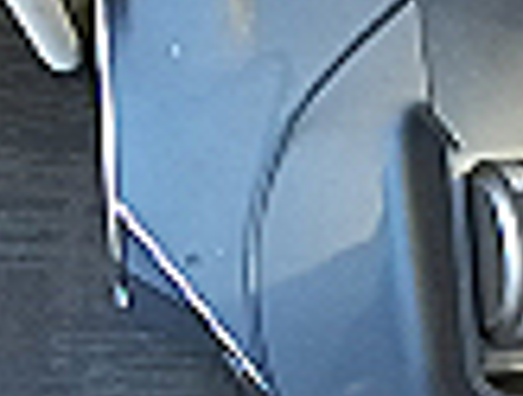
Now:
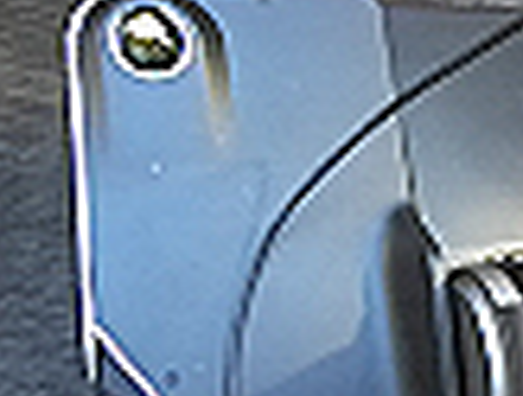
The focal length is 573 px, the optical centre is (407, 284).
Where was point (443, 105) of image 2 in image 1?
[464, 9]
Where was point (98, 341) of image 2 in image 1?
[123, 221]
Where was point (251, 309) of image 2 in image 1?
[271, 200]
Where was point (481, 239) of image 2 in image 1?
[499, 143]
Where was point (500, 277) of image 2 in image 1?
[519, 168]
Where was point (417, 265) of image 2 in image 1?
[436, 160]
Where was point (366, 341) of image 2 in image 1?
[384, 234]
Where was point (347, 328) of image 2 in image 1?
[365, 221]
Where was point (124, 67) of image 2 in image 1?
out of view
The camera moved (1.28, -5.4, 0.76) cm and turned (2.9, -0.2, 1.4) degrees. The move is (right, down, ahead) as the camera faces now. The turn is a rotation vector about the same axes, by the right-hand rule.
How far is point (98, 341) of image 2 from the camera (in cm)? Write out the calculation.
Match in image 1: (123, 221)
Lens distortion: small
With the camera's turn undone = (123, 221) rotated by (-2.9, 0.2, -1.4) degrees = (126, 257)
Parallax in y = 257 - 341 = -84 px
Pixels from centre = 257 - 284 = -27 px
Depth = (focal length * move down - pixels from centre * move ahead) / parallax = (573 * (-5.4) - (-27) * 0.76) / (-84) = (-3094.2 - (-20.52)) / (-84) = -3073.68 / (-84) = 36.6 cm
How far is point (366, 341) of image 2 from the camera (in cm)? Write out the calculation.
Match in image 1: (384, 234)
Lens distortion: small
With the camera's turn undone = (384, 234) rotated by (-2.9, 0.2, -1.4) degrees = (385, 264)
Parallax in y = 264 - 341 = -77 px
Pixels from centre = 264 - 284 = -20 px
Depth = (focal length * move down - pixels from centre * move ahead) / parallax = (573 * (-5.4) - (-20) * 0.76) / (-77) = (-3094.2 - (-15.2)) / (-77) = -3079 / (-77) = 40.0 cm
